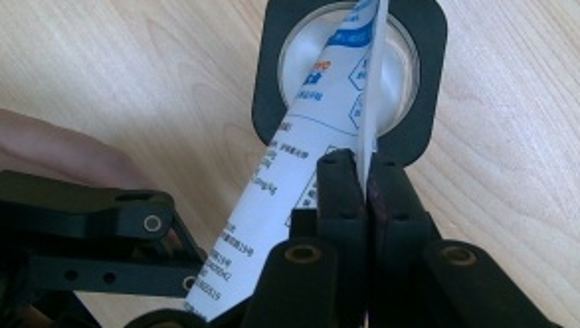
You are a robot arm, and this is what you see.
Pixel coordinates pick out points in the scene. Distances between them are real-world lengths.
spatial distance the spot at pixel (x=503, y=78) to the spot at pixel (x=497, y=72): 0.005 meters
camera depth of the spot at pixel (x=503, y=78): 0.244 meters
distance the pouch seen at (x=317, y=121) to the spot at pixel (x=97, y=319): 0.220 meters
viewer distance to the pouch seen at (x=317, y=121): 0.124 meters
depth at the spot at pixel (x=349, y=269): 0.081 meters
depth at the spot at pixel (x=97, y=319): 0.269 meters
